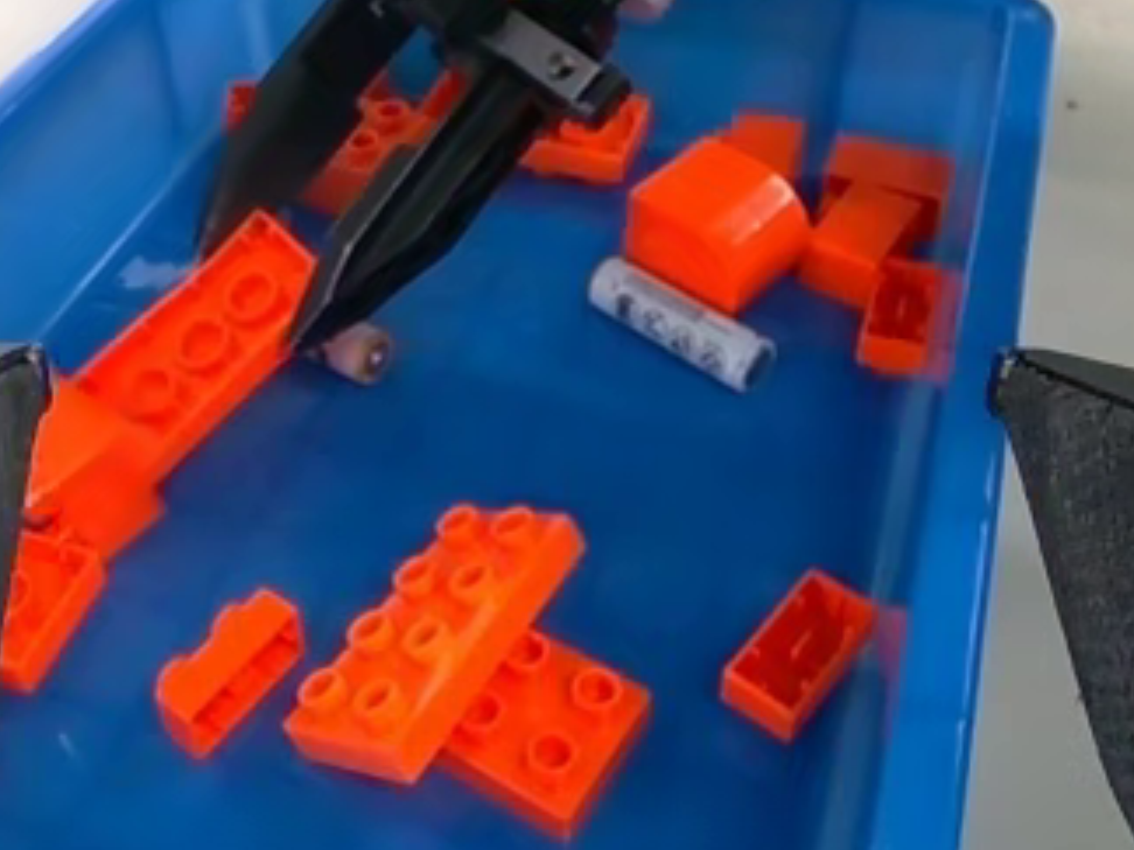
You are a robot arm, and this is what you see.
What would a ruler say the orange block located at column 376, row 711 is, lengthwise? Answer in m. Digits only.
0.059
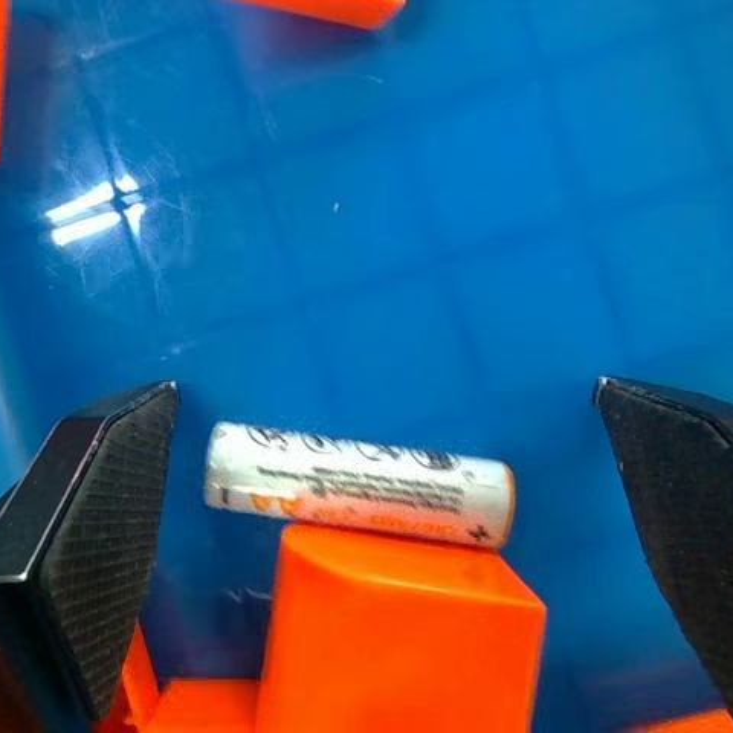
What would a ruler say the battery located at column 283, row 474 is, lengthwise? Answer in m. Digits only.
0.048
